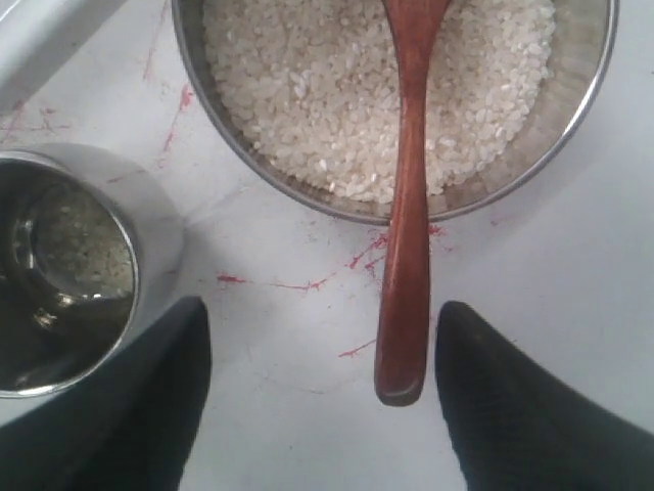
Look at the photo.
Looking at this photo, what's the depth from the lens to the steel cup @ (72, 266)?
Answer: 8.0 inches from the camera.
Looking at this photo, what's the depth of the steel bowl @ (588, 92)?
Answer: 6.1 inches from the camera.
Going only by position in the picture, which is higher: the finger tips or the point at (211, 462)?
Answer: In the picture, the finger tips appear higher than the point at (211, 462).
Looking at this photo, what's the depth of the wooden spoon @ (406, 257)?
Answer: 5.2 inches from the camera.
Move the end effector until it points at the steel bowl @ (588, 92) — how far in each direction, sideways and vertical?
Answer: 3.1 inches to the right and 2.2 inches up.
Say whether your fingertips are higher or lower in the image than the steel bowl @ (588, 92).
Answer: In the image, the fingertips appear lower than the steel bowl @ (588, 92).
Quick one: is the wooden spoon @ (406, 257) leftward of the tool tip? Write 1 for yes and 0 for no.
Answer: 0
